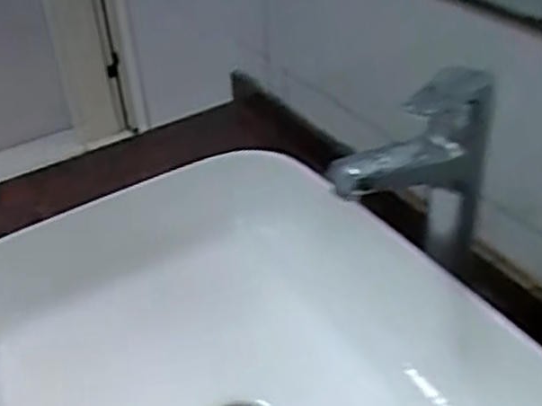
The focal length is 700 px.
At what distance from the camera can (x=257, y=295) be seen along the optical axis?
792mm

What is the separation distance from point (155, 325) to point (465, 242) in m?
0.343

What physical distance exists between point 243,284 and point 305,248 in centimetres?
9.1

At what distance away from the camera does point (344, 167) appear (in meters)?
0.550

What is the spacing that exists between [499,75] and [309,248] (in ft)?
0.926

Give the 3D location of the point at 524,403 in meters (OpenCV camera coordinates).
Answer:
(0.191, 0.151, 0.536)

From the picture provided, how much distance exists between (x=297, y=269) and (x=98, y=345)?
0.237 m

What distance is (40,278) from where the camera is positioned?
0.715 m

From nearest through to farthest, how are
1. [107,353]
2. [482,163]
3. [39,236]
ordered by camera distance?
[482,163]
[39,236]
[107,353]

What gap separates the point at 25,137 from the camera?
2.632 meters

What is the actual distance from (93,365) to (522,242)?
470mm

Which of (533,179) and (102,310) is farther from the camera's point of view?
(102,310)

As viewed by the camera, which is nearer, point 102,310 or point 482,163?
point 482,163

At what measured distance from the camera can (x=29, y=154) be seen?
2.595 meters

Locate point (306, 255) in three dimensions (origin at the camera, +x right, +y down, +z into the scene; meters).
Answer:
(0.038, 0.057, 0.764)

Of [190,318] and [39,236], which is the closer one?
[39,236]

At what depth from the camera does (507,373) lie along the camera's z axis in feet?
1.806

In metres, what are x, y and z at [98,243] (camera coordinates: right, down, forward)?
(-0.184, 0.044, 0.740)

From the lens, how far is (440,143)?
1.925 feet

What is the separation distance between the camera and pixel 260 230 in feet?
2.535

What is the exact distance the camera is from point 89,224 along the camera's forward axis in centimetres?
72.2

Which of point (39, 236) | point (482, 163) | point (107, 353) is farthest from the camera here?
point (107, 353)

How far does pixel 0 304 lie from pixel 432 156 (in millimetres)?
451
